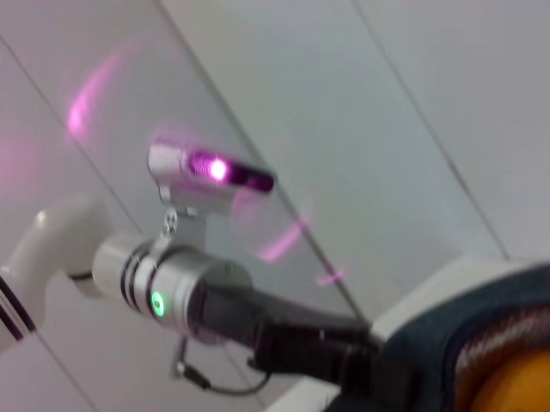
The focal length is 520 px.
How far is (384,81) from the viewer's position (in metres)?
0.623

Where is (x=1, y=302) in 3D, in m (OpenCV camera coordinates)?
(-0.217, 0.074, 0.408)

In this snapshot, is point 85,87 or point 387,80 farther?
point 85,87

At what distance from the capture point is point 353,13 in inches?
23.52

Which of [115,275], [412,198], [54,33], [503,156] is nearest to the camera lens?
[115,275]

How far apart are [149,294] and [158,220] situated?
3.087 feet

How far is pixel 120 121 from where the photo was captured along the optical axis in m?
1.245

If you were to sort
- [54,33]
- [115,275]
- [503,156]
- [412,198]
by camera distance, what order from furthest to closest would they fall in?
[54,33] > [412,198] > [503,156] > [115,275]

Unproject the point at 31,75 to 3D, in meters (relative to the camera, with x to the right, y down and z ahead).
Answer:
(-0.573, -0.305, 1.207)

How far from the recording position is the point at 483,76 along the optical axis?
19.22 inches

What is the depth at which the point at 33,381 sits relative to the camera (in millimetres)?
1254

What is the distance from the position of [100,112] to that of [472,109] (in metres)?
0.949

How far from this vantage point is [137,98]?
1.247 metres

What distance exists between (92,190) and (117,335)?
1.172ft

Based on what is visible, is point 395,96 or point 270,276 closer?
point 395,96

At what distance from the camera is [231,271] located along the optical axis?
34.9cm

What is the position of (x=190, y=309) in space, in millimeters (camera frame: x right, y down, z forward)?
(-57, 64, 328)

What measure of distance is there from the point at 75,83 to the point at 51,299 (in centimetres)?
51.2

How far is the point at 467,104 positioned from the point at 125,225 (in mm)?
935

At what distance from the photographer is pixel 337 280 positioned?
1275 millimetres

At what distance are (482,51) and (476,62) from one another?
14 millimetres

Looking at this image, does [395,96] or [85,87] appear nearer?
[395,96]

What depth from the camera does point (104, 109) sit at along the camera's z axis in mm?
1237
